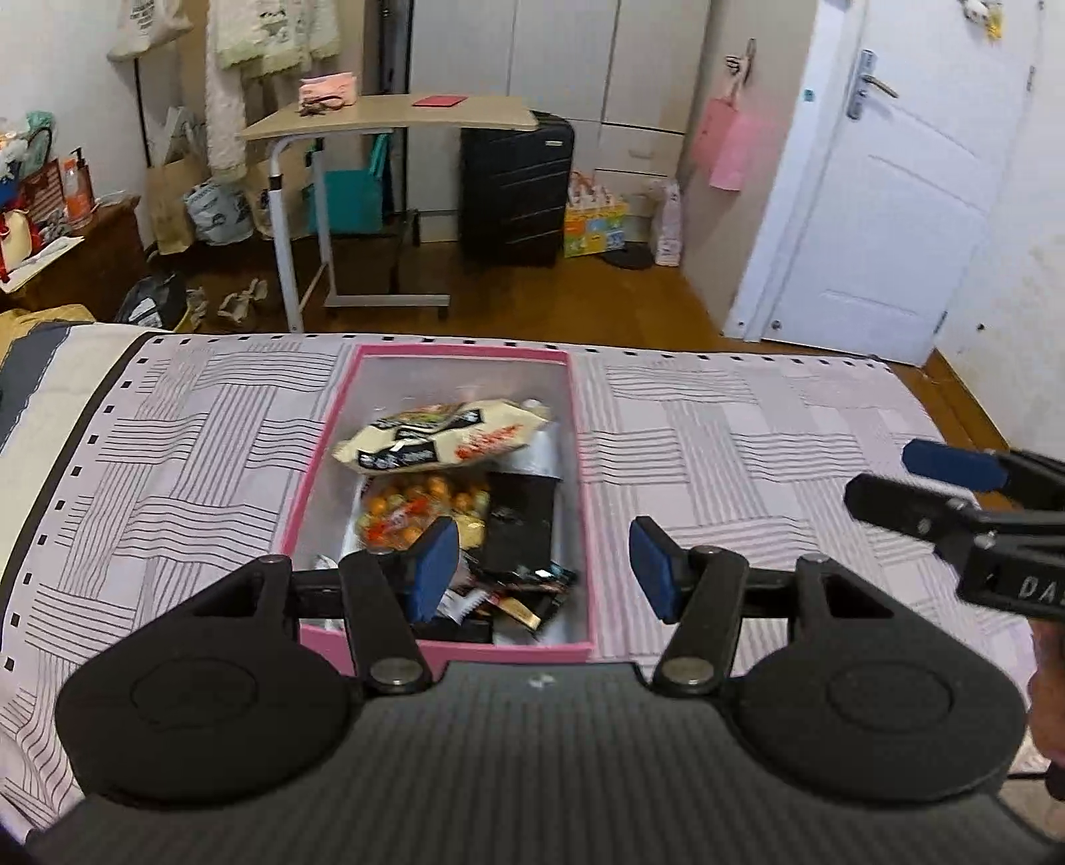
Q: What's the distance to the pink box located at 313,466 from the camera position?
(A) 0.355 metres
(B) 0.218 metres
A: (A) 0.355 metres
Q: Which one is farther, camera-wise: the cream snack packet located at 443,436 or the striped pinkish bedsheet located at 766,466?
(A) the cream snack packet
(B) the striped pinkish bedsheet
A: (B) the striped pinkish bedsheet
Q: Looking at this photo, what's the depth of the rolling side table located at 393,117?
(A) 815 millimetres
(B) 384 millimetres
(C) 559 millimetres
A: (A) 815 millimetres
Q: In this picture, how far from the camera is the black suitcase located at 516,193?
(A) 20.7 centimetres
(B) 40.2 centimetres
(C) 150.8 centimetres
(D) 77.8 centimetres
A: (C) 150.8 centimetres
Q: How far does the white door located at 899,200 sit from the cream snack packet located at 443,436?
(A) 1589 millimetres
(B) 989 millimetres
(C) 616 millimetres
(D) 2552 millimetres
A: (A) 1589 millimetres
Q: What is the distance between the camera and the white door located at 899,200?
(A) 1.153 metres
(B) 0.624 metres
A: (A) 1.153 metres
